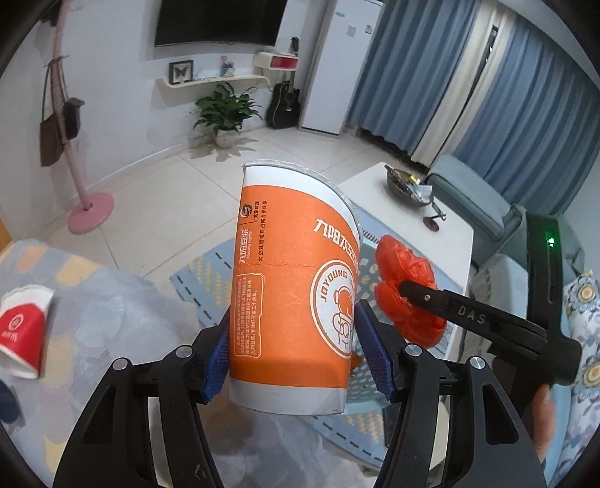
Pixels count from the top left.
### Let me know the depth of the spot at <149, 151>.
1302 mm

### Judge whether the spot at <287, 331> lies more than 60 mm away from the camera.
yes

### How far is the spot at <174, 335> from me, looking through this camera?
134 mm

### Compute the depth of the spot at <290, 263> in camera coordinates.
92 mm

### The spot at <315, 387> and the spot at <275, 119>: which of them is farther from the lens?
the spot at <275, 119>

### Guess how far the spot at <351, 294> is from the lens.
106 mm

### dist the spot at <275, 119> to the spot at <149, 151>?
1257 mm

